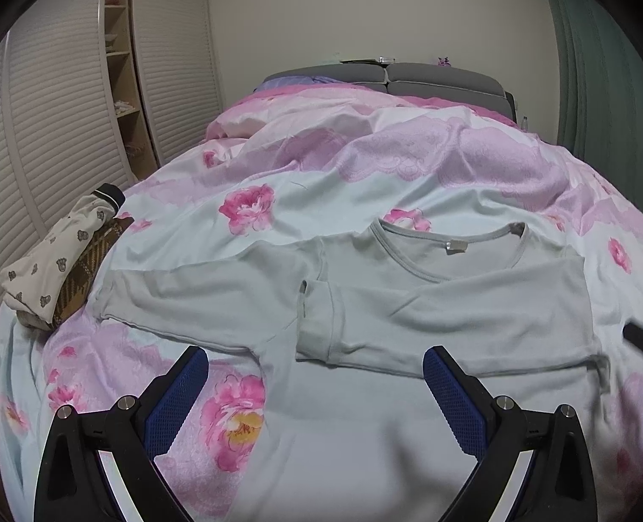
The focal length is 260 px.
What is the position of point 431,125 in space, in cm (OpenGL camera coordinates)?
(15.5, 19.1, -30.8)

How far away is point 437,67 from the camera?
4.351 ft

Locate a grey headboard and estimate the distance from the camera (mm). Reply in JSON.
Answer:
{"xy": [403, 79], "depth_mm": 1399}

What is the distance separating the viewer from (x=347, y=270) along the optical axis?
246 millimetres

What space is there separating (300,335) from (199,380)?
106 mm

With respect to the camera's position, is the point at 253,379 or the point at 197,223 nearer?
the point at 253,379

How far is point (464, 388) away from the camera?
0.071 metres

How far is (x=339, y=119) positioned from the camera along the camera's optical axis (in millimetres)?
350

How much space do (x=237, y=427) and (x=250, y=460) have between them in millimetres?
33

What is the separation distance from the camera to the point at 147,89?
1086 mm

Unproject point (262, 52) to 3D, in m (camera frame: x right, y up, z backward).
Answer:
(-0.470, 1.738, -1.605)

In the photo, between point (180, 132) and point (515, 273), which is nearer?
point (515, 273)

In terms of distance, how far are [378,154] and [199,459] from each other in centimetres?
37.7

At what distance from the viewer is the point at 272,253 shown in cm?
25.5

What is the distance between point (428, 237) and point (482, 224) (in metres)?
0.081

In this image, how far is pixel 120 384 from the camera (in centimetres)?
16.8

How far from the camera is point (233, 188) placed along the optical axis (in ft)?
1.007

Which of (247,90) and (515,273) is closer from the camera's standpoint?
(515,273)
